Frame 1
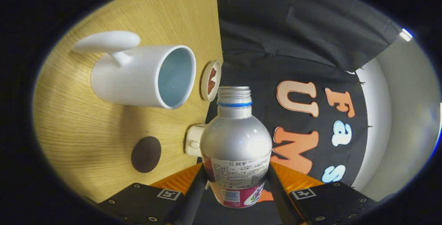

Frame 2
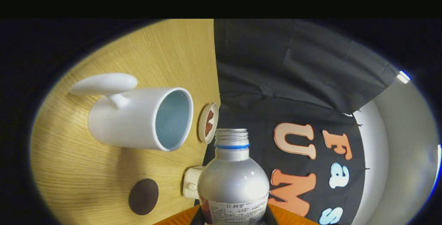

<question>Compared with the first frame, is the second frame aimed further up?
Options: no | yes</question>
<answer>yes</answer>
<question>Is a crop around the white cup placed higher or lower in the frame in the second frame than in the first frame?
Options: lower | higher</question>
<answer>lower</answer>
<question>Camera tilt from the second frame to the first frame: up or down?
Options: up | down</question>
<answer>down</answer>
